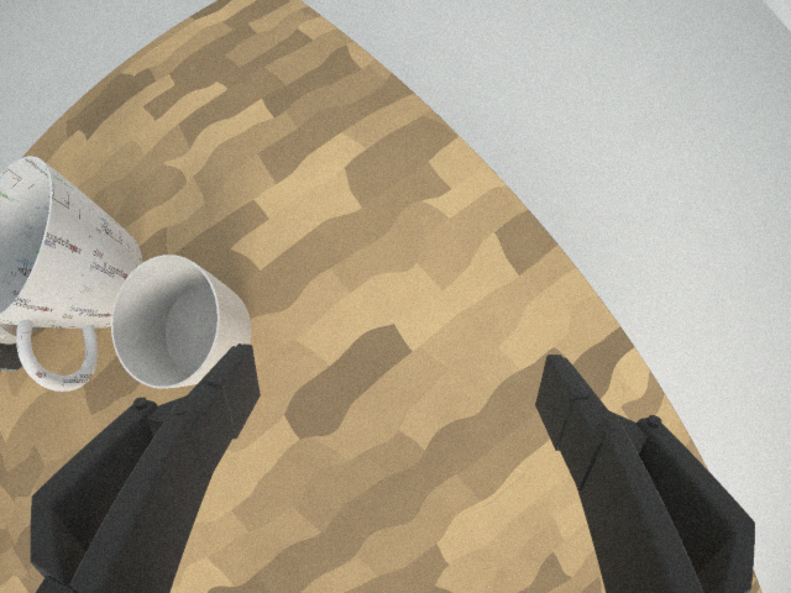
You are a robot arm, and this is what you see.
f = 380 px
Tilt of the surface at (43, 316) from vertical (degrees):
3 deg
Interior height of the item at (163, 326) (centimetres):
5.8 centimetres
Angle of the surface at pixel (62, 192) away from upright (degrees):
2 deg
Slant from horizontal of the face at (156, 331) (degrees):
86 deg
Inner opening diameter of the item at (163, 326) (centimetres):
7.0 centimetres
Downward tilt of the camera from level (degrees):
79 deg
